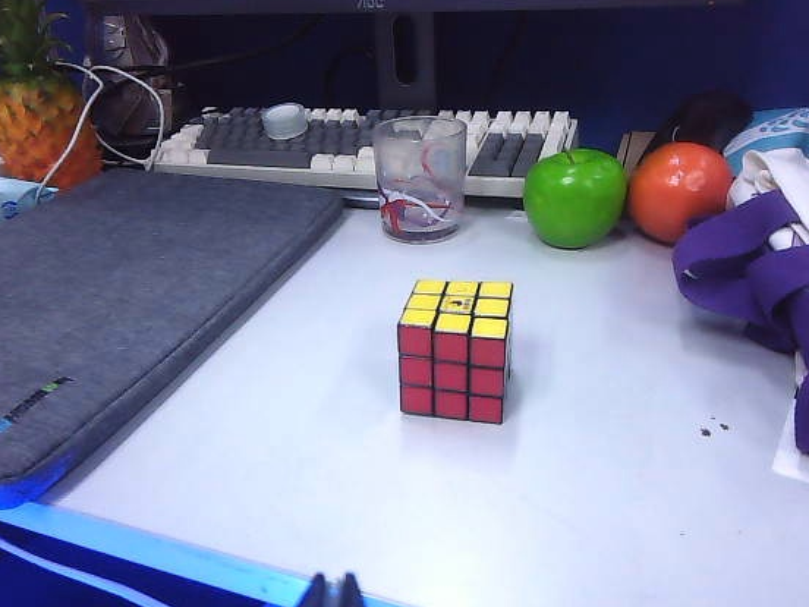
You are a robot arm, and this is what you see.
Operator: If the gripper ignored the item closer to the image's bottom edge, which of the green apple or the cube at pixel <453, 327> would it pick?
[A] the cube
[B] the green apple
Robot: [B] the green apple
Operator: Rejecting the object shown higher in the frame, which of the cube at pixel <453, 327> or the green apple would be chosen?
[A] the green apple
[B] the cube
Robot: [B] the cube
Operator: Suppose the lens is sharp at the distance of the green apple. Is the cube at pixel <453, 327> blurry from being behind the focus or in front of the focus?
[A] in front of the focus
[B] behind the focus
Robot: [A] in front of the focus
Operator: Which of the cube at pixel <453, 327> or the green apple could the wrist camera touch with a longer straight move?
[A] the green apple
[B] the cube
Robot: [A] the green apple
